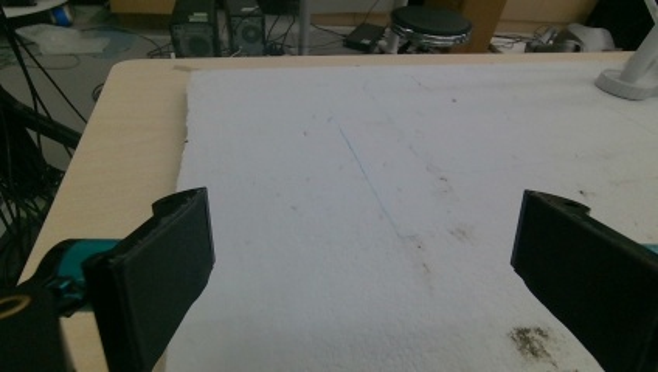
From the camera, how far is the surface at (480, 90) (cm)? About 39.6 centimeters.
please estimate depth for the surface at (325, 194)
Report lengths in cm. Approximately 24.1 centimeters.
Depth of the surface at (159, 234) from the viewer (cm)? It's about 6.8 centimeters away.
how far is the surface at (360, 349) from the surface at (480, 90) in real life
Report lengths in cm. I get 34.3 centimeters.
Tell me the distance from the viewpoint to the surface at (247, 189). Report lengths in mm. 237 millimeters or so.
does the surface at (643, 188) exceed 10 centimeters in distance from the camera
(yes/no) yes
